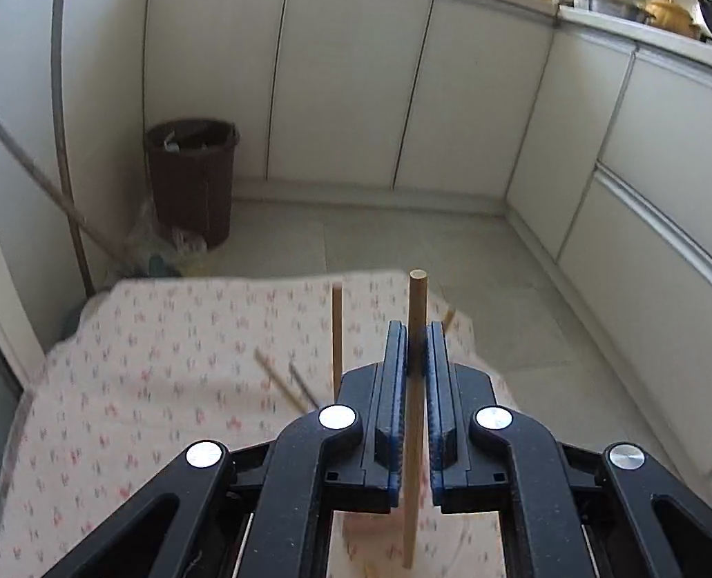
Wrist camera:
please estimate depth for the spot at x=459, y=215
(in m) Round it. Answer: 1.44 meters
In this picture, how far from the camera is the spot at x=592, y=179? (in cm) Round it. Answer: 93 centimeters
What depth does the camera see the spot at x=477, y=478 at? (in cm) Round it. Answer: 7 centimeters
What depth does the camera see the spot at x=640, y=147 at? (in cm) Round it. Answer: 75 centimeters
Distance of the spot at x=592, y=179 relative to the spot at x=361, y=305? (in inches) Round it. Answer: 29 inches
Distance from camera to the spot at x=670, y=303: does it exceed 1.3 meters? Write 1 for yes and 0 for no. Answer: 0
